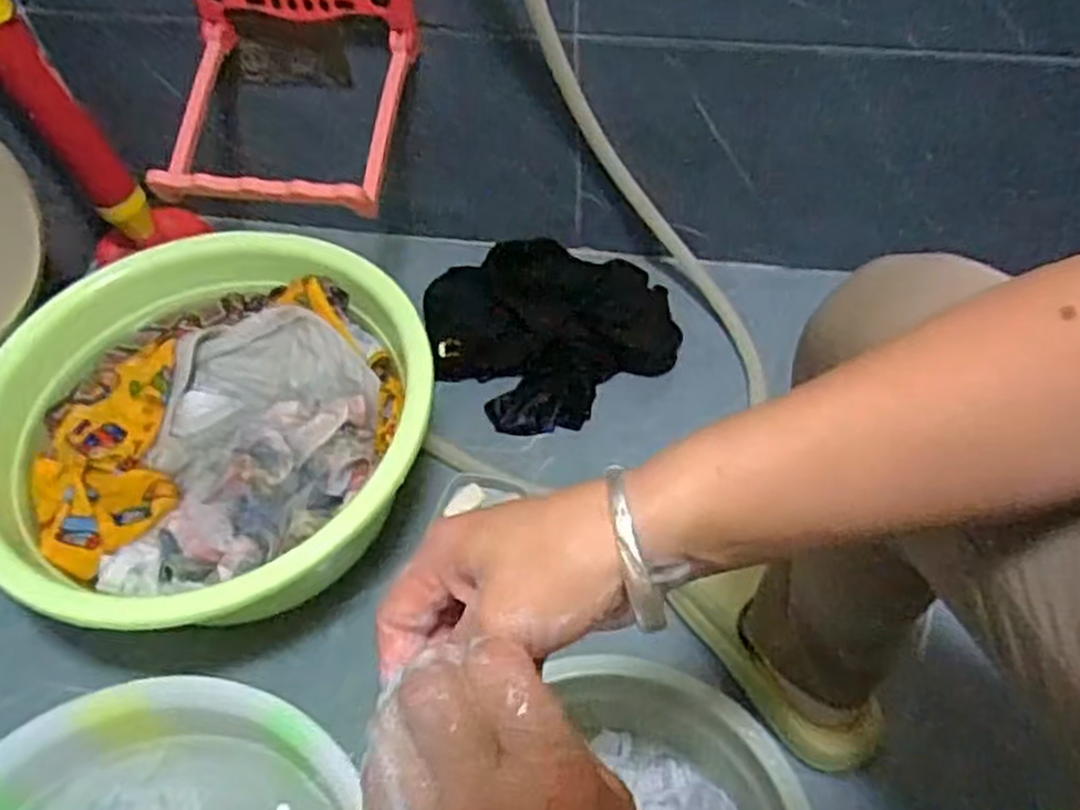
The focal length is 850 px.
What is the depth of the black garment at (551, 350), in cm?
94.3
